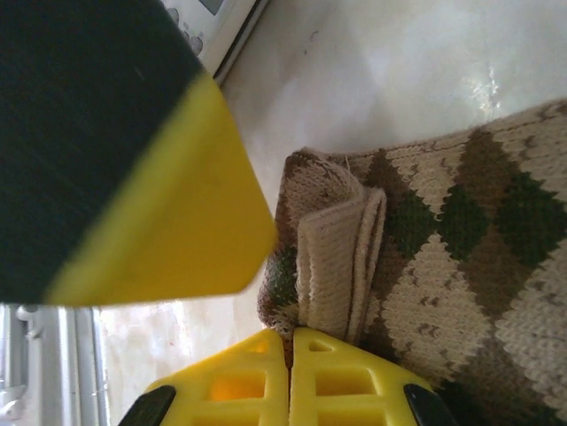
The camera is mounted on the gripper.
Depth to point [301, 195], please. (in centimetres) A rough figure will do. 9cm
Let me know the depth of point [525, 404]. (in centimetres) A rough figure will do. 6cm
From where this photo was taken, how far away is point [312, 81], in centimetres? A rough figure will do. 12cm
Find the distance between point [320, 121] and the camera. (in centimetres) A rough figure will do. 11cm
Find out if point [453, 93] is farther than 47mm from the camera Yes
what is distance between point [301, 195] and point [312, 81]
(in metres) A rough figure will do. 0.05m
